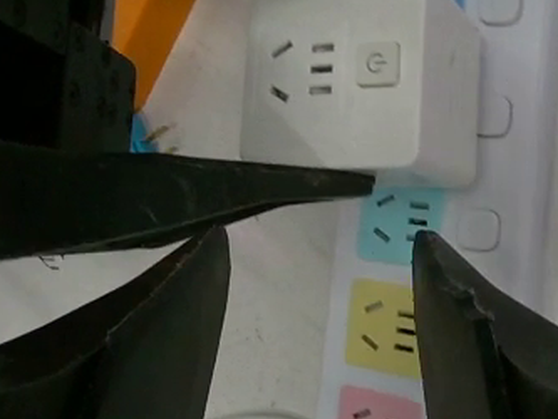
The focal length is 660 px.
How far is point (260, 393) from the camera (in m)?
0.317
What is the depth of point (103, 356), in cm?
7.7
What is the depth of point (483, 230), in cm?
24.1
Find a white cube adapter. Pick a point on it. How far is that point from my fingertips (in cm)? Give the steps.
Where the fingertips would meet: pixel (319, 244), depth ≈ 14.9 cm
White cube adapter: pixel (364, 59), depth ≈ 18.6 cm
Ahead = object depth - fingertip depth = 18.6 - 14.9 = 3.7 cm
Right of the fingertips ≈ 1.1 cm
Down from the fingertips ≈ -4.8 cm
Straight-line distance = √(ahead² + right² + down²) = √(3.7² + 1.1² + (-4.8)²) = 6.2 cm
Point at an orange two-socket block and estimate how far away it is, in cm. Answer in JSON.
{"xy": [155, 5], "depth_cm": 33.1}
